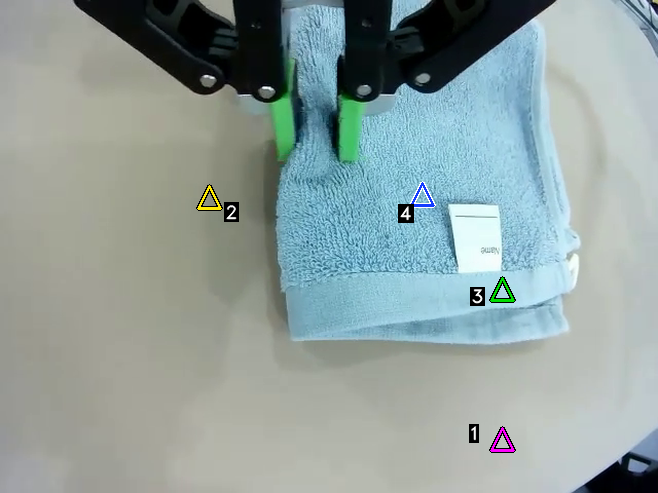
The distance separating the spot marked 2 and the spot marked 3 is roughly 136 mm.
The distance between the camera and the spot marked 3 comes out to 157 mm.
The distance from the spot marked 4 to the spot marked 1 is 145 mm.
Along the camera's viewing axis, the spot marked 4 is 154 mm out.
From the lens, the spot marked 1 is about 172 mm away.
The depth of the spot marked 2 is 151 mm.
